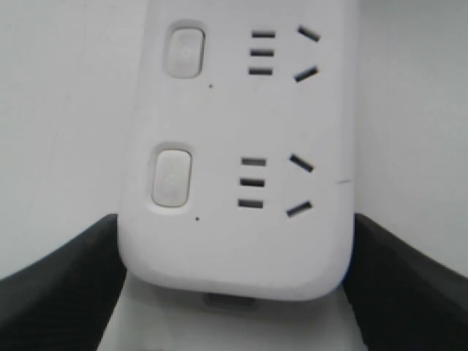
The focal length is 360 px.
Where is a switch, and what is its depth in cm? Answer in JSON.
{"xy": [172, 162], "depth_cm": 11.0}
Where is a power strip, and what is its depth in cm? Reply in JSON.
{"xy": [236, 208], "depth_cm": 10.4}
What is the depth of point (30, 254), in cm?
14.0
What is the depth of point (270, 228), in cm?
10.2
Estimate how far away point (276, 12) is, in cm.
11.9
